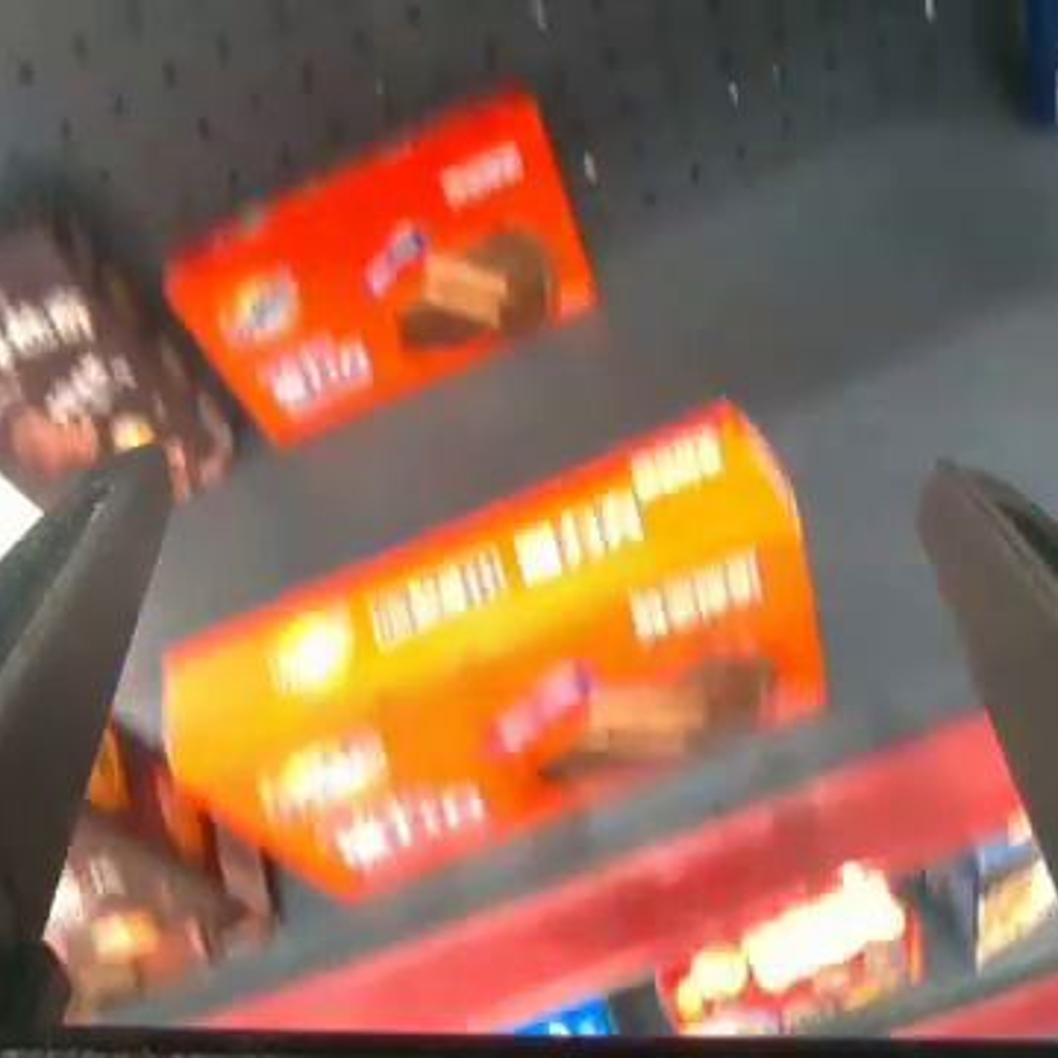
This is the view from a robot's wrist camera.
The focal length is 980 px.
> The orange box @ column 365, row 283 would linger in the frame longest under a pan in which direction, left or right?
left
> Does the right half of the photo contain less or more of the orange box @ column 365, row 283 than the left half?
less
